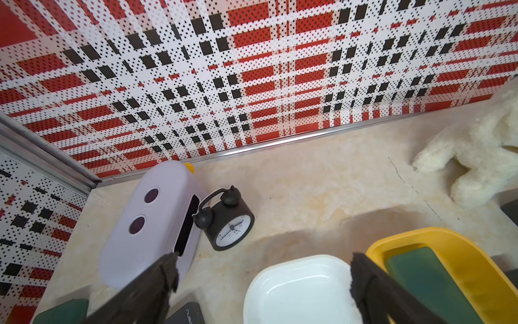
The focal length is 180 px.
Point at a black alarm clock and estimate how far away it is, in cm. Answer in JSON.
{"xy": [225, 220], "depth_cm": 29.7}
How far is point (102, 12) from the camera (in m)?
0.27
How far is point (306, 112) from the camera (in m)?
0.49
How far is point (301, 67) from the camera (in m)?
0.39
